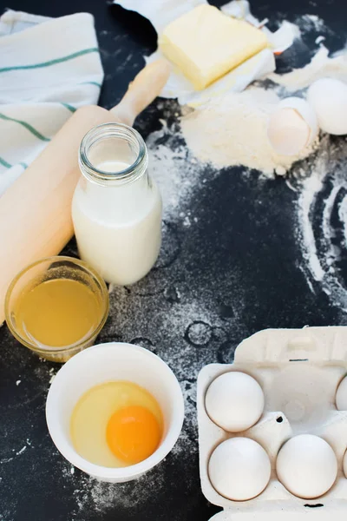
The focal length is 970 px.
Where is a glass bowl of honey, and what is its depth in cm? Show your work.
Location: (56, 306)
Edge pixels: (16, 339), (98, 274)
Apparent size = √((98 - 16)² + (339 - 274)²) = 105 px
Physical size ≈ 8.1 cm
Depth = focal length · physical size / apparent size = 970 · 8.1 / 105 = 74.8 cm
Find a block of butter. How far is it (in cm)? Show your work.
Location: (209, 43)
Edge pixels: (160, 47), (266, 40)
Apparent size = √((266 - 160)² + (47 - 40)²) = 106 px
Physical size ≈ 9.8 cm
Depth = focal length · physical size / apparent size = 970 · 9.8 / 106 = 89.7 cm
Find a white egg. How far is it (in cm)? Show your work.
Location: (307, 466)
Edge pixels: (297, 436), (317, 497)
Apparent size = √((317 - 297)² + (497 - 436)²) = 64 px
Physical size ≈ 4.4 cm
Depth = focal length · physical size / apparent size = 970 · 4.4 / 64 = 66.7 cm
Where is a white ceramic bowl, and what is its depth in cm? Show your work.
Location: (105, 372)
Edge pixels: (46, 412), (180, 389)
Apparent size = √((180 - 46)² + (412 - 389)²) = 136 px
Physical size ≈ 9.7 cm
Depth = focal length · physical size / apparent size = 970 · 9.7 / 136 = 69.2 cm
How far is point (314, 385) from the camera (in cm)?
74.0
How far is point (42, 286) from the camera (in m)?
0.767
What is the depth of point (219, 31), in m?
0.891
